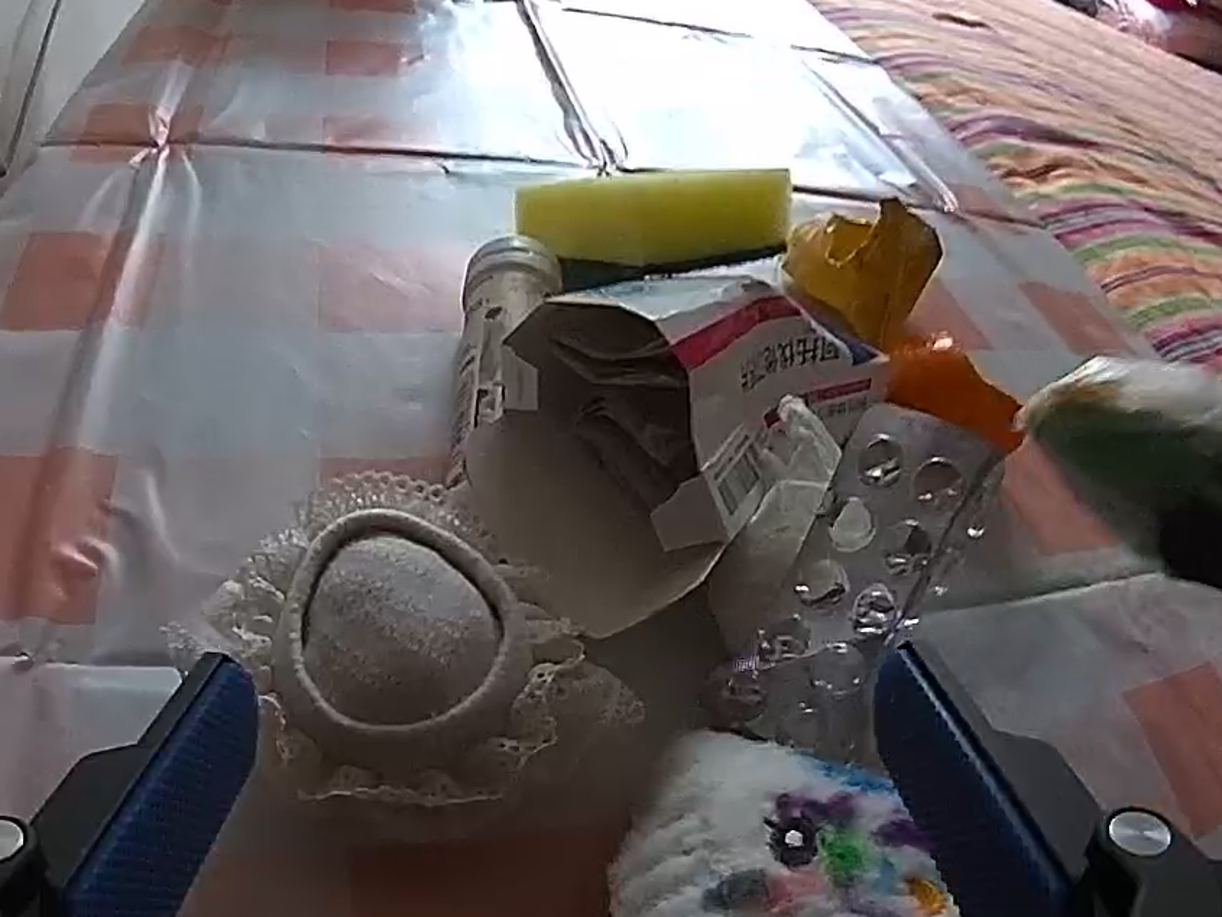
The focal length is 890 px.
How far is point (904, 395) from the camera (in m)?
0.280
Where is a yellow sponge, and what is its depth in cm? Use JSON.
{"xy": [651, 206], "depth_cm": 25.2}
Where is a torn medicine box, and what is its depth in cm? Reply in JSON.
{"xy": [667, 418], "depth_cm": 19.6}
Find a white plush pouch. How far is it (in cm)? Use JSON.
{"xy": [796, 907], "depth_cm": 12.2}
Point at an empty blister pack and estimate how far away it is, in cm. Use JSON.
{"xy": [882, 531], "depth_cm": 18.1}
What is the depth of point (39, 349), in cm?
24.1
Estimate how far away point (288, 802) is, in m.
0.143
